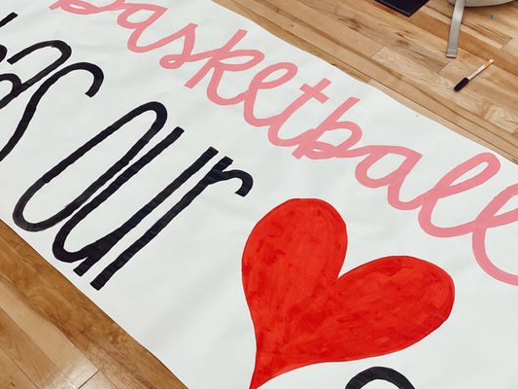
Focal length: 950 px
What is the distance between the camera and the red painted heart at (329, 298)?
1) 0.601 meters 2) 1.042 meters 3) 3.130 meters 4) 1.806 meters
4)
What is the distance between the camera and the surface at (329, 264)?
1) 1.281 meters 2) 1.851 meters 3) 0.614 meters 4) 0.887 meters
2)
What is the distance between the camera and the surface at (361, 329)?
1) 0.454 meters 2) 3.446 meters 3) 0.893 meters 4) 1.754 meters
4)
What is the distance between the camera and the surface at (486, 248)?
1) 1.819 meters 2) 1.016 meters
1)
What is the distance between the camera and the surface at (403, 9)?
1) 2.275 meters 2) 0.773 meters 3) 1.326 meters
1)
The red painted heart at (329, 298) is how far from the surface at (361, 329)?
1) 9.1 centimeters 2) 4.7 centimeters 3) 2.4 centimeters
1)
